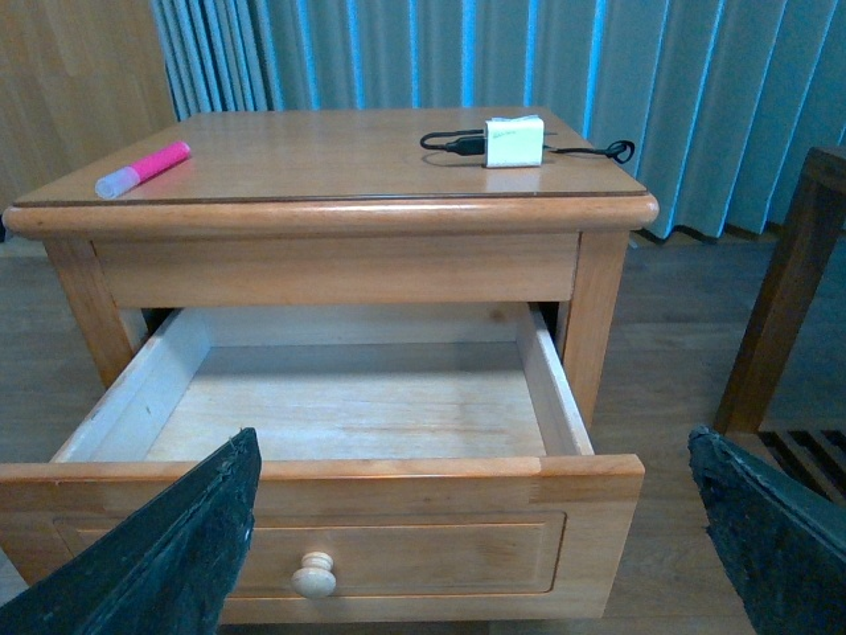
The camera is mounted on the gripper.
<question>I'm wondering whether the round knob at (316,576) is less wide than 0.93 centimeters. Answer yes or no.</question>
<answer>No</answer>
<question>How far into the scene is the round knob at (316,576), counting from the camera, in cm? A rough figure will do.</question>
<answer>Around 30 centimeters</answer>
